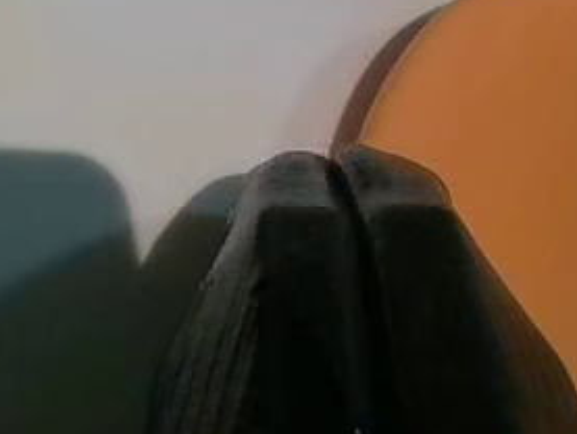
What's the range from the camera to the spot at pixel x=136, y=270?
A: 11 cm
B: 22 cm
A
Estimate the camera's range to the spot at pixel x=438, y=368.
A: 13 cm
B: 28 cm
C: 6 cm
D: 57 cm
C
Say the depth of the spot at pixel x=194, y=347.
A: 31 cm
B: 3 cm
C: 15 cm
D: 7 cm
D
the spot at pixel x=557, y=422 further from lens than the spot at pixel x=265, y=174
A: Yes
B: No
B
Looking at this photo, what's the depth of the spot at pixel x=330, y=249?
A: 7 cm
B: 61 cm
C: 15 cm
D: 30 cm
A
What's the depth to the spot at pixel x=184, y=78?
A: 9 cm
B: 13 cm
B
